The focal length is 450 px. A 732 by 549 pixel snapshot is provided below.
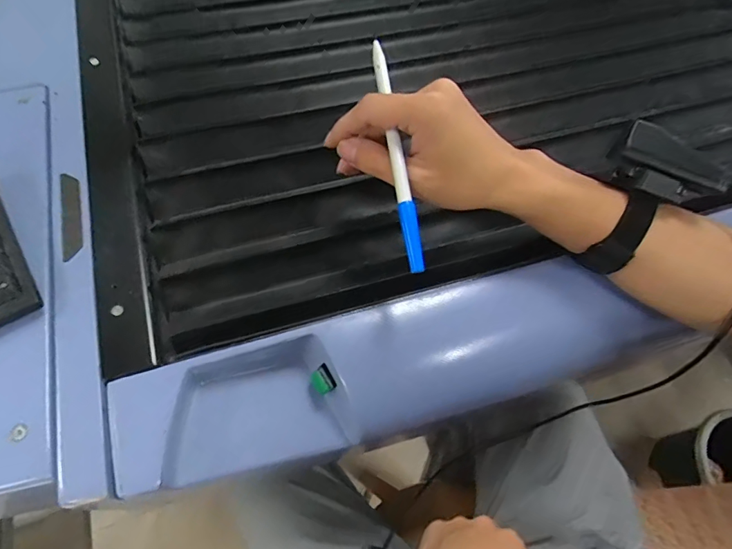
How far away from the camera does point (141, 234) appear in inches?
13.84

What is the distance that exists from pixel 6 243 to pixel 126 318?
104 millimetres

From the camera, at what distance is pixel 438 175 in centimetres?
30.4

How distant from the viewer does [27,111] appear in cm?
39.3

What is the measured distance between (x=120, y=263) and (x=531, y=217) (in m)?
0.310

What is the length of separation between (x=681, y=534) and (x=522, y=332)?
60.3 cm

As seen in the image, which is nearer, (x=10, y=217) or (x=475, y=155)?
(x=475, y=155)

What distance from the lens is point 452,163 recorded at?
0.296 metres

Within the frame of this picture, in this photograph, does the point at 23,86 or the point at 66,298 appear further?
the point at 23,86

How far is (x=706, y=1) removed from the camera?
0.570m

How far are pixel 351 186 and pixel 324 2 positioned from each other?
26.3 centimetres

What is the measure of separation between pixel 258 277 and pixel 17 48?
357mm

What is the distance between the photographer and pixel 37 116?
1.282 feet

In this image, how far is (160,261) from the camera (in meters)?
0.349

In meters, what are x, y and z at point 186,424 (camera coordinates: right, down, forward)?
(-0.127, 0.106, 0.308)

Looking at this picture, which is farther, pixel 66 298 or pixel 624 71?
pixel 624 71

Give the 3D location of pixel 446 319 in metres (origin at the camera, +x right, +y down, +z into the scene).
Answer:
(0.063, 0.035, 0.358)

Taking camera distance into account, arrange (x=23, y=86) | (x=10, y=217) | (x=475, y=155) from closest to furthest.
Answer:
(x=475, y=155), (x=10, y=217), (x=23, y=86)

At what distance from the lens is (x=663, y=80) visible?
1.608 feet

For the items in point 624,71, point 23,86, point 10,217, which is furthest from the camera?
point 624,71

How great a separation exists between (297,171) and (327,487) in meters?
0.341

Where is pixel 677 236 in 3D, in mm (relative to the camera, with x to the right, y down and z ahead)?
(217, -26, 327)

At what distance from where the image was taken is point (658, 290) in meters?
0.342
